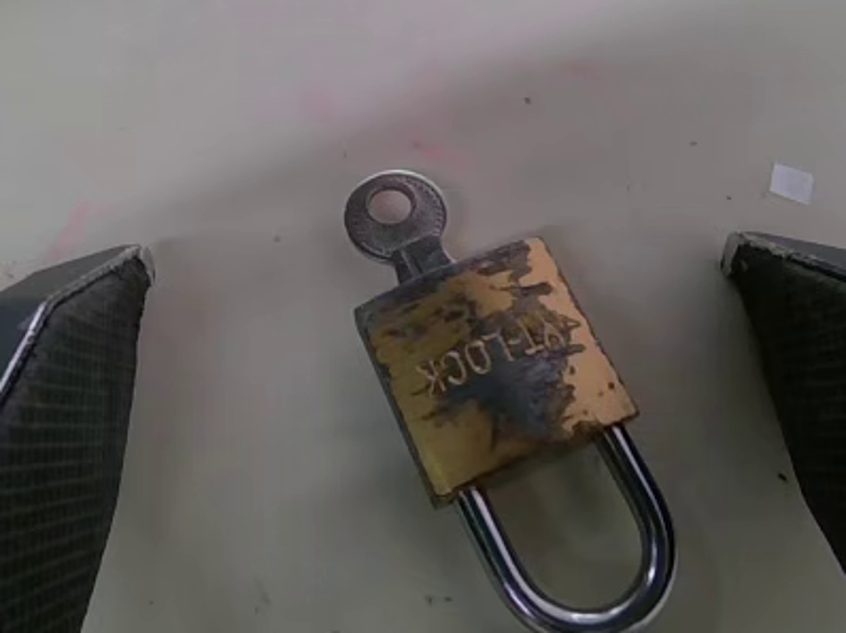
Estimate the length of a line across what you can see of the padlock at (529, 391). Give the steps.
Real size ≈ 2.2 cm
Opposite edges: (408, 445), (606, 358)
Apparent size = sqrt((606 - 408)^2 + (445 - 358)^2) = 216 px
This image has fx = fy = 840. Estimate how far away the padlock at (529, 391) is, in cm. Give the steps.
Depth = focal length * real size / apparent size = 840 * 2.2 / 216 = 8.6 cm
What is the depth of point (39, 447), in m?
0.07
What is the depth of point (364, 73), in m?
0.12
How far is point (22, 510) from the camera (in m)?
0.07
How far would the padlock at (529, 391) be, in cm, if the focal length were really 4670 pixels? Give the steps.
Depth = focal length * real size / apparent size = 4670 * 2.2 / 216 = 47.6 cm
